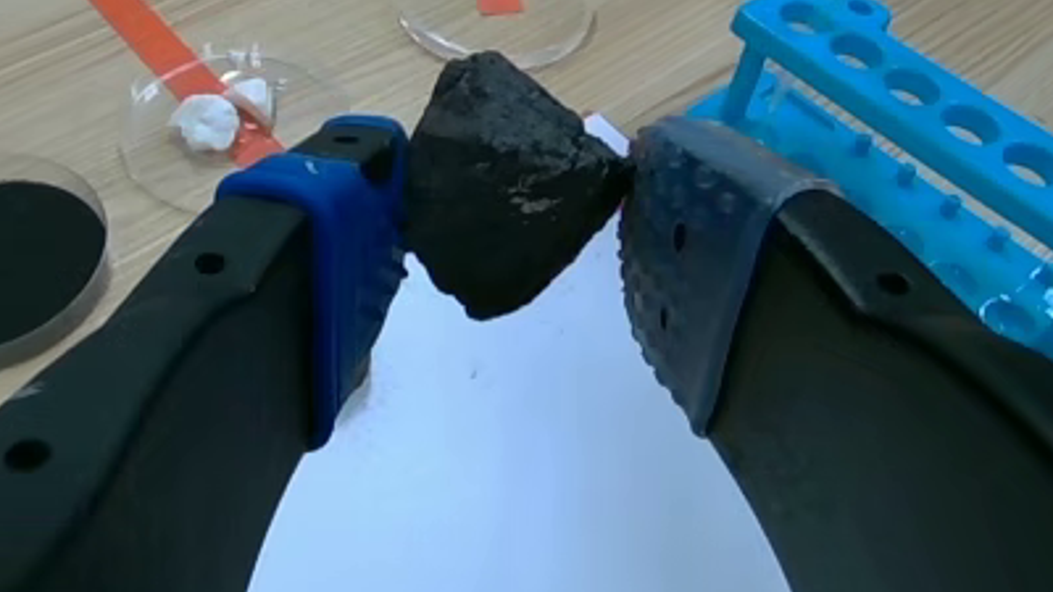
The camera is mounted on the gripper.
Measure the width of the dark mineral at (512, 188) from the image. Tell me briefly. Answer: The dark mineral at (512, 188) has a width of 2.7 centimetres.
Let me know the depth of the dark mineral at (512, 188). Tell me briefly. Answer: Seen from the camera, the dark mineral at (512, 188) lies at a depth of 13.7 centimetres.
